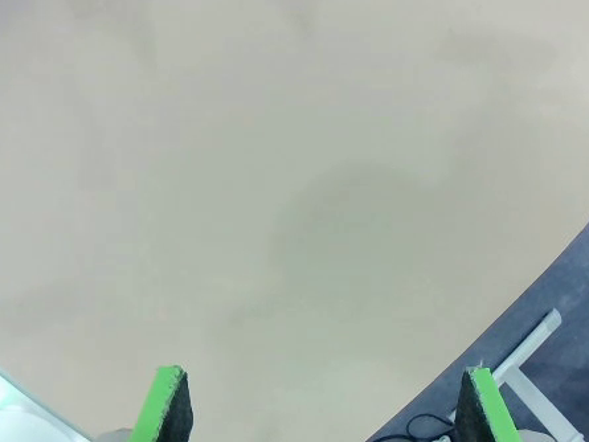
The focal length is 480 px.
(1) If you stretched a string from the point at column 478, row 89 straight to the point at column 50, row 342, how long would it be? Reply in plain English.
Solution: I'd say 0.345 meters.
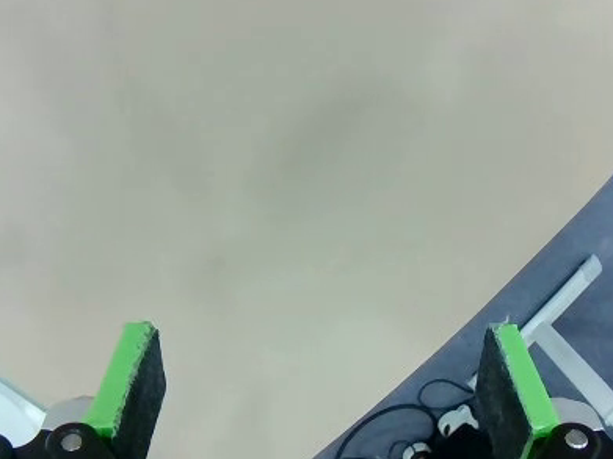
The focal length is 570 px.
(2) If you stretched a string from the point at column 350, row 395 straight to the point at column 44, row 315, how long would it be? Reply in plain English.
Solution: I'd say 0.205 meters.
